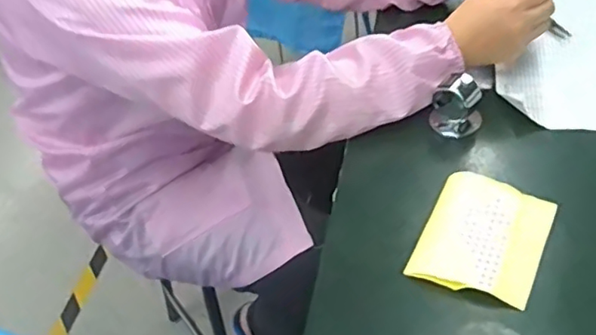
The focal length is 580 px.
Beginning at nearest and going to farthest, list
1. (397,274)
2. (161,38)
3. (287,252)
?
(397,274) → (161,38) → (287,252)

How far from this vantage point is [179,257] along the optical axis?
31.25 inches

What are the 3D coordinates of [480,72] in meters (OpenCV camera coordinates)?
(0.207, -0.106, 0.657)

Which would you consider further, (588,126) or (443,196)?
(588,126)

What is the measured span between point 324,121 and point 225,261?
27.2cm

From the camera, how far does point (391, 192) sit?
22.15 inches

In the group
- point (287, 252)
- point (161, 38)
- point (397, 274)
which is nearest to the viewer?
point (397, 274)

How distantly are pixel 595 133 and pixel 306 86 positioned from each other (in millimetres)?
297

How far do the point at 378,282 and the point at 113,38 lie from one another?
0.335m

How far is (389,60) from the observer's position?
604 millimetres

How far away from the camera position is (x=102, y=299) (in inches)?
58.03

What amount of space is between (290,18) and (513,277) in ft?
3.882

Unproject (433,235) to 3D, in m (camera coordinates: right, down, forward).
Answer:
(0.120, 0.060, 0.505)

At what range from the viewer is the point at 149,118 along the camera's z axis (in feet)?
2.450

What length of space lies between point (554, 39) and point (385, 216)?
350 millimetres

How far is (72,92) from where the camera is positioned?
71.3cm

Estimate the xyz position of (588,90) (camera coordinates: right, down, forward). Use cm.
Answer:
(31.9, -8.3, 63.1)

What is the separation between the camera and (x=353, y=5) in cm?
82.8

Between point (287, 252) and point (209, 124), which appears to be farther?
point (287, 252)

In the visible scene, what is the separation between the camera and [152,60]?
575mm

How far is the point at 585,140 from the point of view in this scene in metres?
0.575

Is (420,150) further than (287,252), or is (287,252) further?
(287,252)

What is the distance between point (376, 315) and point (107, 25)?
0.360 meters
